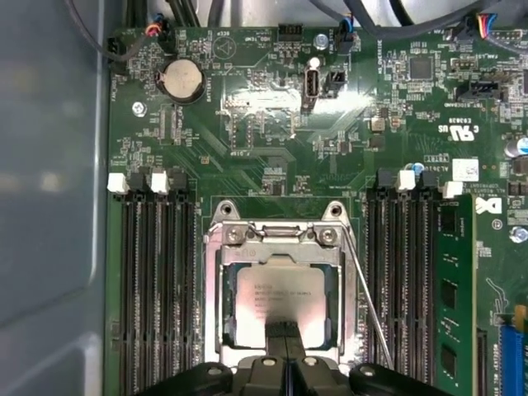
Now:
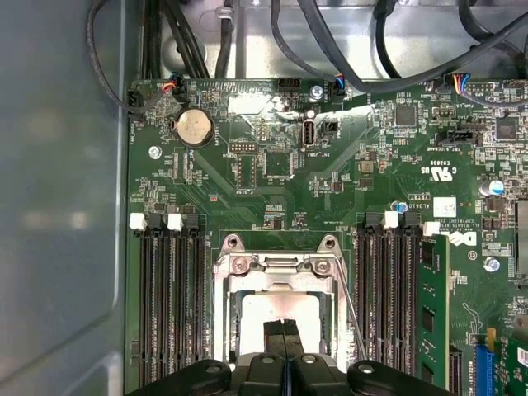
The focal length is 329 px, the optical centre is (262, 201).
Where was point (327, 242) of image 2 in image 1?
[333, 210]
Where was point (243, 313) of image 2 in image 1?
[238, 289]
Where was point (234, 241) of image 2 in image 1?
[228, 208]
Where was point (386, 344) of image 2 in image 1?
[400, 324]
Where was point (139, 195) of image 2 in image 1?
[121, 157]
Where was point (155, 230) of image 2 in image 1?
[137, 193]
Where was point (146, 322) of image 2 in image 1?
[128, 299]
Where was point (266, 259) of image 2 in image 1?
[263, 228]
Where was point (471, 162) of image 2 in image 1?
[495, 120]
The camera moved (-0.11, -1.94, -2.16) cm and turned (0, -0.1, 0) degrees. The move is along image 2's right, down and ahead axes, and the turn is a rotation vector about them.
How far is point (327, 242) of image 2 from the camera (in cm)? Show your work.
In image 1: (333, 210)
Lens distortion: small
Corrected for the turn = (333, 210) rotated by (0, 0.1, 0) degrees = (334, 210)
Parallax in y = 210 - 242 = -32 px
Pixels from centre = 210 - 201 = 9 px
Depth = (focal length * move down - pixels from centre * move ahead) / parallax = (329 * (-1.94) - 9 * (-2.16)) / (-32) = (-638.26 - (-19.44)) / (-32) = -618.82 / (-32) = 19.3 cm
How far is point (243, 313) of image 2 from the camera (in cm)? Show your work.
In image 1: (238, 289)
Lens distortion: small
Corrected for the turn = (238, 289) rotated by (0, 0.1, 0) degrees = (239, 289)
Parallax in y = 289 - 313 = -24 px
Pixels from centre = 289 - 201 = 88 px
Depth = (focal length * move down - pixels from centre * move ahead) / parallax = (329 * (-1.94) - 88 * (-2.16)) / (-24) = (-638.26 - (-190.08)) / (-24) = -448.18 / (-24) = 18.7 cm
